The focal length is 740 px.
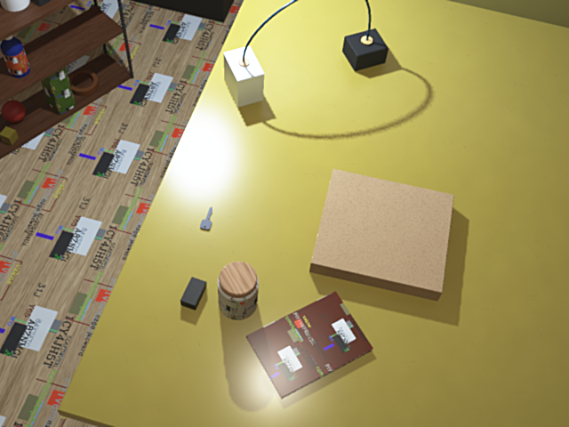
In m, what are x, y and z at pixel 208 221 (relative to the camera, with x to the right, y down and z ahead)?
(-0.156, 0.017, 1.511)

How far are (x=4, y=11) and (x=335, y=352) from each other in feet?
4.937

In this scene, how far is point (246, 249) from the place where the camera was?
4.872ft

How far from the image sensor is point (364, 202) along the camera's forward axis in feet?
4.976

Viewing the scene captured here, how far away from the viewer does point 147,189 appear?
2.416 metres

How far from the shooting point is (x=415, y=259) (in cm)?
145.0

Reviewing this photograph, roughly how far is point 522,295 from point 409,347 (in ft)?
0.865

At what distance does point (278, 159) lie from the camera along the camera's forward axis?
1.611 metres

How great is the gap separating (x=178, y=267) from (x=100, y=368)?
9.67 inches

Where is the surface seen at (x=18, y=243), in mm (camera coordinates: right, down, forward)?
(-827, 93, 2282)

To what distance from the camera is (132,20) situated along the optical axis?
9.294 feet

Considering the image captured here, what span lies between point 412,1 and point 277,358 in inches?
41.28

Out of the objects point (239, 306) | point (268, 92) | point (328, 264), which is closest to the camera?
point (239, 306)

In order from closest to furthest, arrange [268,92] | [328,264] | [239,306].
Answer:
[239,306], [328,264], [268,92]

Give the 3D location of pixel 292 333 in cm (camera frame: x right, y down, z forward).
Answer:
(1.6, 22.5, 138.1)

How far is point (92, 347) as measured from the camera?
1.355 meters

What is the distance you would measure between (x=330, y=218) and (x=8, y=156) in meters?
1.417

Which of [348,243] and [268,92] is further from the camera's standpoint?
[268,92]

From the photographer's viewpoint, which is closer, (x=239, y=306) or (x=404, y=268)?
(x=239, y=306)

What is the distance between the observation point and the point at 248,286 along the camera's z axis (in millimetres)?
1320

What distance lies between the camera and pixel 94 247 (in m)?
2.288

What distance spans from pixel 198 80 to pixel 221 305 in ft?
4.864
